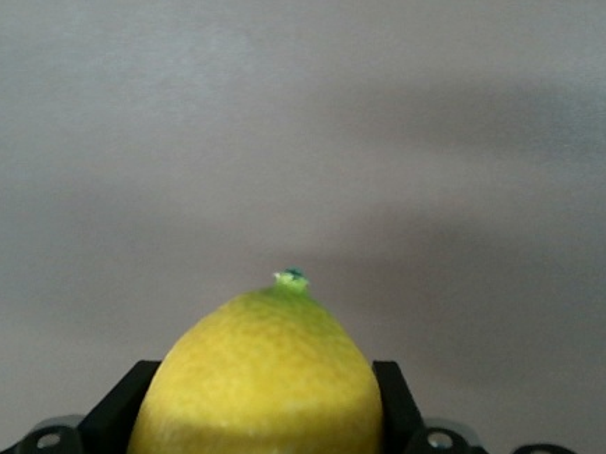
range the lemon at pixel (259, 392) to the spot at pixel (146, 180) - 18.8 cm
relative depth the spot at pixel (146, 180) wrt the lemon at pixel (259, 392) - 16.3 cm
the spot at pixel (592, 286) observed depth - 27.2 cm
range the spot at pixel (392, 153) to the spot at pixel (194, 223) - 10.7 cm
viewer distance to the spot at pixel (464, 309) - 28.0 cm
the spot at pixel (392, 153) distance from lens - 26.4 cm
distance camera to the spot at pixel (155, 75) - 26.4 cm
